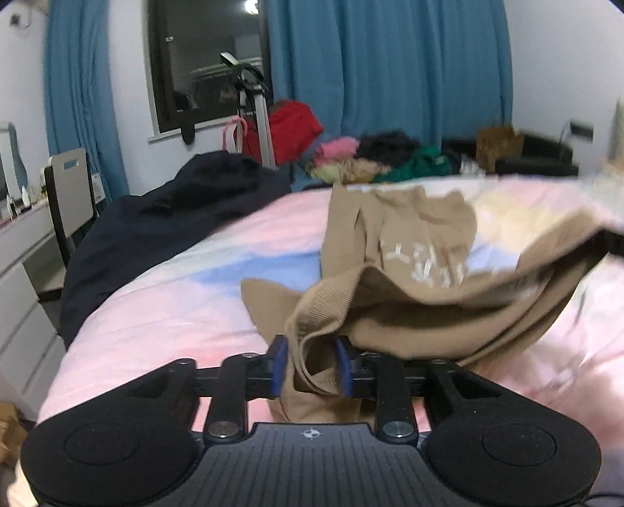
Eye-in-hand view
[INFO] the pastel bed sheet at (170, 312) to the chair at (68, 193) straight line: 112.7 cm
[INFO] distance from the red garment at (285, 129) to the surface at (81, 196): 101.8 cm
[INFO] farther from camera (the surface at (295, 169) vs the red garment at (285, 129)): The surface at (295, 169)
